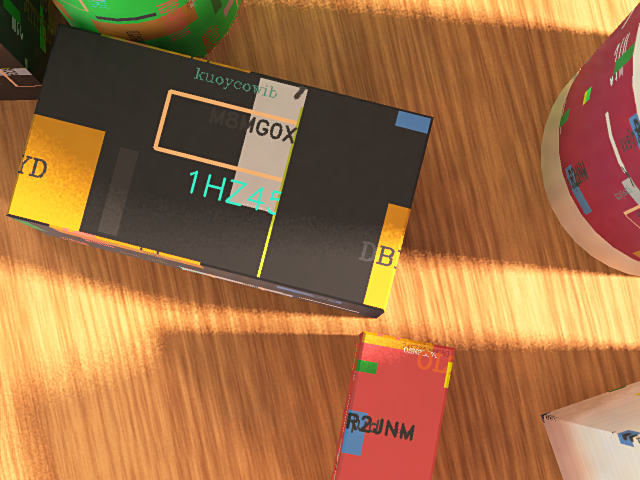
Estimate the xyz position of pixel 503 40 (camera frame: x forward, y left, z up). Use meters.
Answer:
(0.530, -0.068, 0.074)

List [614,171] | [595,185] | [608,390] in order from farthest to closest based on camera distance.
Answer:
1. [608,390]
2. [595,185]
3. [614,171]

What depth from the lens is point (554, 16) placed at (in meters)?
0.531

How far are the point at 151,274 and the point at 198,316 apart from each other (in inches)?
0.91

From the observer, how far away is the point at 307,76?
20.83 inches

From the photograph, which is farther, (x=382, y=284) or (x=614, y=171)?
(x=382, y=284)

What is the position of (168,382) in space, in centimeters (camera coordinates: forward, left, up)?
(52.0, 5.5, -5.2)

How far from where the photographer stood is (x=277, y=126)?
1.485 feet

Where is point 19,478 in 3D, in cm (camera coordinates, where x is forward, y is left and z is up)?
(51.7, 10.8, -8.6)

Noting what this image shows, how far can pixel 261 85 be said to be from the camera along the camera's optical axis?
45.4 centimetres

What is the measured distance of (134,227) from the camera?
45.0cm

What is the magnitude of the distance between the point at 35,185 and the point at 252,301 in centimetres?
10.4

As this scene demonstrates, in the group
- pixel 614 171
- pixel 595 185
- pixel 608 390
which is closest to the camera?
pixel 614 171

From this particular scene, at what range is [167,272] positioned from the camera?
52.3 cm

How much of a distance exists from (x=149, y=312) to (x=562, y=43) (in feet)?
0.594

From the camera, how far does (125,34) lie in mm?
462

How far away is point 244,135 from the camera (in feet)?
1.485

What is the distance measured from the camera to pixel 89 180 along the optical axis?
45.1cm

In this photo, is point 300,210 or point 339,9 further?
point 339,9

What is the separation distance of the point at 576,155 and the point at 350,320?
11.1cm

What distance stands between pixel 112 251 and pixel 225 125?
9.1 cm

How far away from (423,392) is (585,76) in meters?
0.112

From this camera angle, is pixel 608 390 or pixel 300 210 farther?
pixel 608 390
